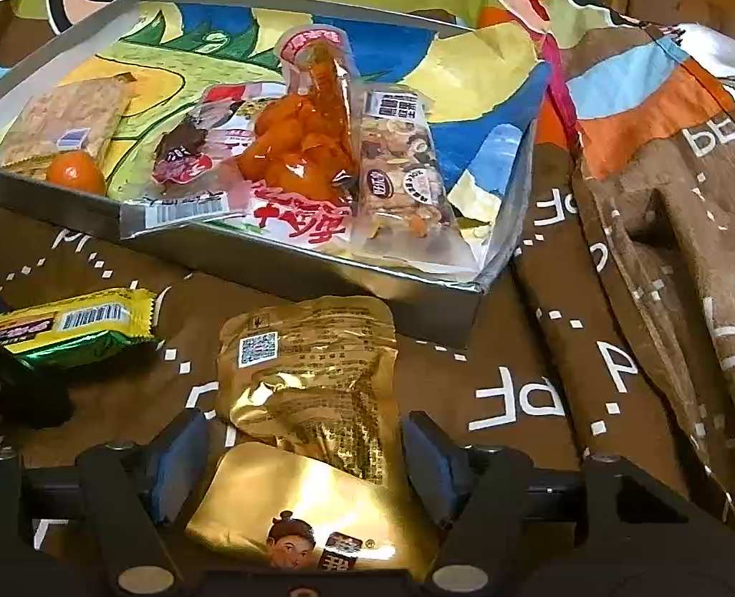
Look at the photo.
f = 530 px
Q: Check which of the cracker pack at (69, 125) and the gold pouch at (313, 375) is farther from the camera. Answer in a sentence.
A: The farther one is the cracker pack.
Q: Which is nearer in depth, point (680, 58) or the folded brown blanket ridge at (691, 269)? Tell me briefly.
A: Closer: the folded brown blanket ridge at (691, 269)
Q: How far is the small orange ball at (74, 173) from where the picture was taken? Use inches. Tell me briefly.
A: Around 9.0 in.
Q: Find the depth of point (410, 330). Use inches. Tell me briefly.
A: About 7.7 in from the camera.
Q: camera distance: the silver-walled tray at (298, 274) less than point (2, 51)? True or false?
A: True
